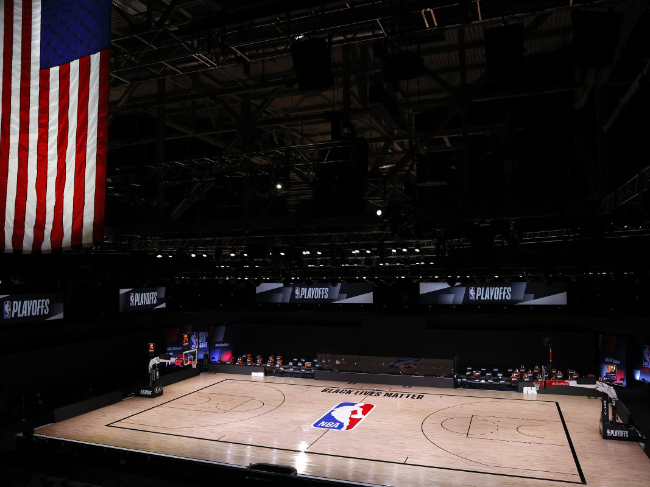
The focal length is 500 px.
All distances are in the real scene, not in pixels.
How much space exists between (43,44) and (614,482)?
1396 cm

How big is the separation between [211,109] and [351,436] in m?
10.6

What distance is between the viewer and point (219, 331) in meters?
29.1

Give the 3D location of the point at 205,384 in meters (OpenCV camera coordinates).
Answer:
(-5.54, 6.55, 23.48)

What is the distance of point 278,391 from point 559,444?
38.2 feet

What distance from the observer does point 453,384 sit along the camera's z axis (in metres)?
22.4

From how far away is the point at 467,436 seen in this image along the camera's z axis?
49.9ft

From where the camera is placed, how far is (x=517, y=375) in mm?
22665

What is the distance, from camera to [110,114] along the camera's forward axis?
1259 centimetres

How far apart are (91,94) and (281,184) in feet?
20.2

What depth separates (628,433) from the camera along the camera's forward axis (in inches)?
574

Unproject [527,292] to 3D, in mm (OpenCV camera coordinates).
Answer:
(9702, 2352, 24110)

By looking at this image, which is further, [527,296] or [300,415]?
[527,296]

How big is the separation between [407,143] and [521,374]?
13.0 meters

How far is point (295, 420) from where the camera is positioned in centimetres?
1716

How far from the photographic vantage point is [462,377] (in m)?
23.4

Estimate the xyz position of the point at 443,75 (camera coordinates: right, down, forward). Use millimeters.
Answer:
(3072, -4359, 13077)

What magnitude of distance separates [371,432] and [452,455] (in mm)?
2934

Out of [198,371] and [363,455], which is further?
[198,371]

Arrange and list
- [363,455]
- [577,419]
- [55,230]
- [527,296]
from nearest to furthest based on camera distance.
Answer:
[55,230] → [363,455] → [577,419] → [527,296]

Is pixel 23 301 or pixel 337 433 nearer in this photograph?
pixel 337 433

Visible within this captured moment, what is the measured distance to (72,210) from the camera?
18.0ft

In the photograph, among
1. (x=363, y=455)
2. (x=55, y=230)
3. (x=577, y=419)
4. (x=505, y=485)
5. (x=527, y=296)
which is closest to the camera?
(x=55, y=230)
